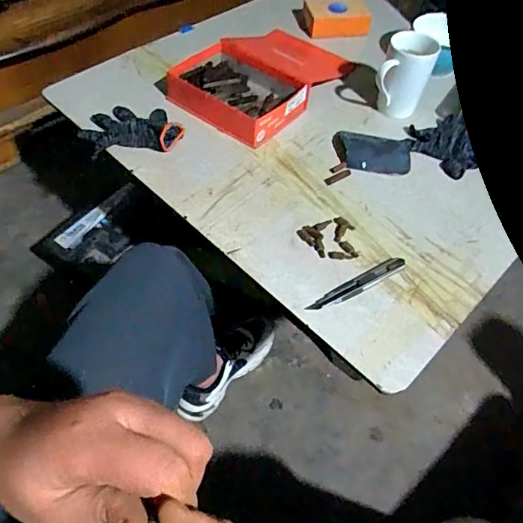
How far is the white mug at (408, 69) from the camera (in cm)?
79.5
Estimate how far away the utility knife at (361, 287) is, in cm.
61.3
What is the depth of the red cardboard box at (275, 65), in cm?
85.7
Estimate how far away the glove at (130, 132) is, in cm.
76.4
